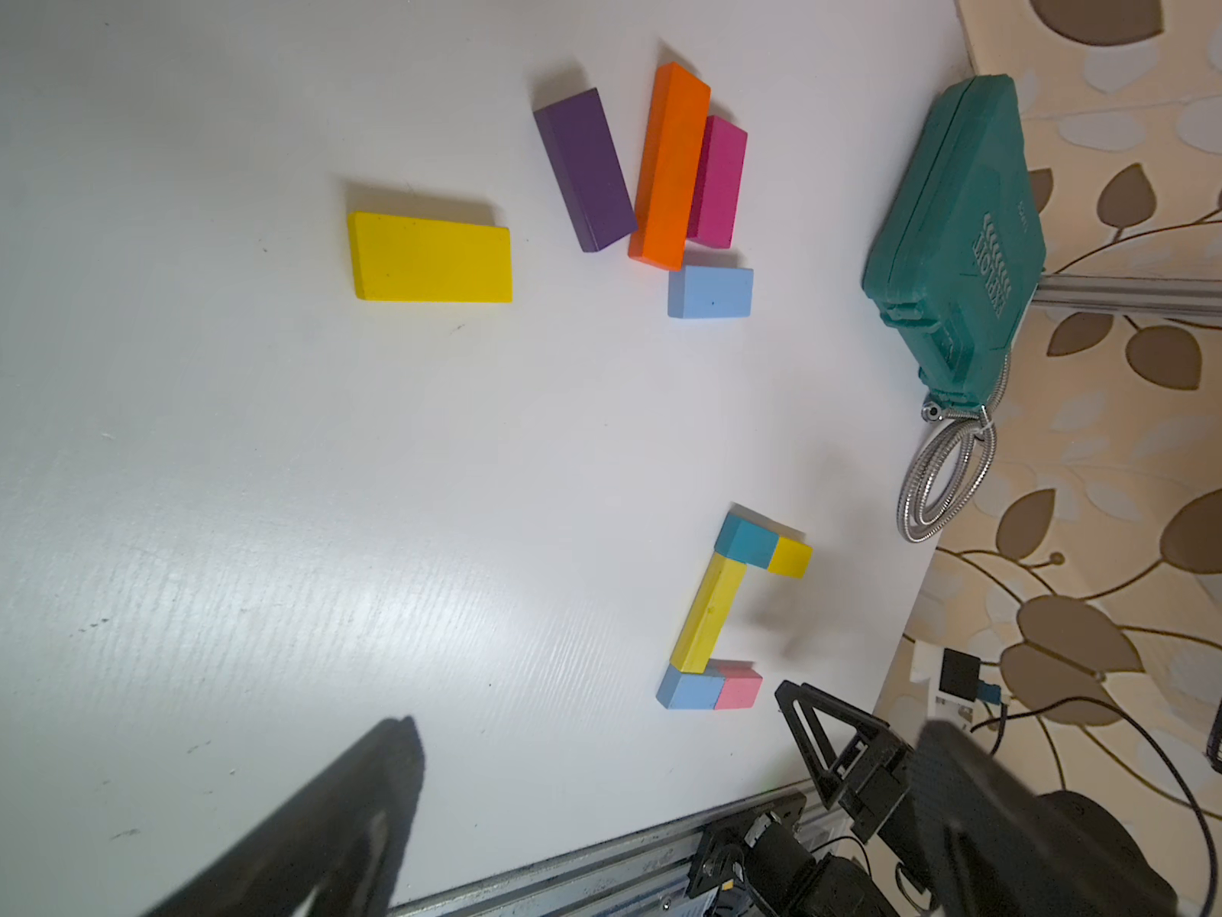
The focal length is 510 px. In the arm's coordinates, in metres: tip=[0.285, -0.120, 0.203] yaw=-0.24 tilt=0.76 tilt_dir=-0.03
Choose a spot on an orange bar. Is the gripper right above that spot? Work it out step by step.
Orange bar: pixel (681, 97)
Going straight down, the gripper lands at: (376, 472)
Gap right in the image ≈ 0.161 m
Gap up in the image ≈ 0.157 m
Image right, in the arm's axes = (cos(yaw), sin(yaw)) = (cos(-0.24), sin(-0.24)) = (0.971, -0.238)
Image up, in the arm's axes = (-sin(yaw), cos(yaw)) = (0.238, 0.971)
Move = gap right × image right + gap up × image up = 0.161 × (0.971, -0.238) + 0.157 × (0.238, 0.971) = (0.194, 0.114) m
New position = tip + move = (0.285, -0.120) + (0.194, 0.114) = (0.479, -0.006) m
Distance to move = √(0.194² + 0.114²) = 0.225 m
Lined up (within 0.02 m)? 0.225 ≥ 0.02, so no
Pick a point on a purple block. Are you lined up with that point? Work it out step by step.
Purple block: pixel (570, 122)
Going straight down, the gripper lands at: (376, 472)
Gap right in the image ≈ 0.096 m
Gap up in the image ≈ 0.138 m
Image right, in the arm's axes = (cos(yaw), sin(yaw)) = (cos(-0.24), sin(-0.24)) = (0.971, -0.238)
Image up, in the arm's axes = (-sin(yaw), cos(yaw)) = (0.238, 0.971)
Move = gap right × image right + gap up × image up = 0.096 × (0.971, -0.238) + 0.138 × (0.238, 0.971) = (0.126, 0.111) m
New position = tip + move = (0.285, -0.120) + (0.126, 0.111) = (0.411, -0.009) m
Distance to move = √(0.126² + 0.111²) = 0.168 m
Lined up (within 0.02 m)? 0.168 ≥ 0.02, so no
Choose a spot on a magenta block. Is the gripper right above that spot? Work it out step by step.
Magenta block: pixel (722, 150)
Going straight down, the gripper lands at: (376, 472)
Gap right in the image ≈ 0.191 m
Gap up in the image ≈ 0.137 m
Image right, in the arm's axes = (cos(yaw), sin(yaw)) = (cos(-0.24), sin(-0.24)) = (0.971, -0.238)
Image up, in the arm's axes = (-sin(yaw), cos(yaw)) = (0.238, 0.971)
Move = gap right × image right + gap up × image up = 0.191 × (0.971, -0.238) + 0.137 × (0.238, 0.971) = (0.218, 0.088) m
New position = tip + move = (0.285, -0.120) + (0.218, 0.088) = (0.503, -0.032) m
Distance to move = √(0.218² + 0.088²) = 0.235 m
Lined up (within 0.02 m)? 0.235 ≥ 0.02, so no
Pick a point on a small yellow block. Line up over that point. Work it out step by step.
Small yellow block: pixel (793, 555)
Going straight down, the gripper lands at: (376, 472)
Gap right in the image ≈ 0.298 m
Gap up in the image ≈ -0.141 m
Image right, in the arm's axes = (cos(yaw), sin(yaw)) = (cos(-0.24), sin(-0.24)) = (0.971, -0.238)
Image up, in the arm's axes = (-sin(yaw), cos(yaw)) = (0.238, 0.971)
Move = gap right × image right + gap up × image up = 0.298 × (0.971, -0.238) + (-0.141) × (0.238, 0.971) = (0.256, -0.208) m
New position = tip + move = (0.285, -0.120) + (0.256, -0.208) = (0.541, -0.328) m
Distance to move = √(0.256² + (-0.208)²) = 0.330 m
Lined up already (within 0.02 m)? 0.330 ≥ 0.02, so no
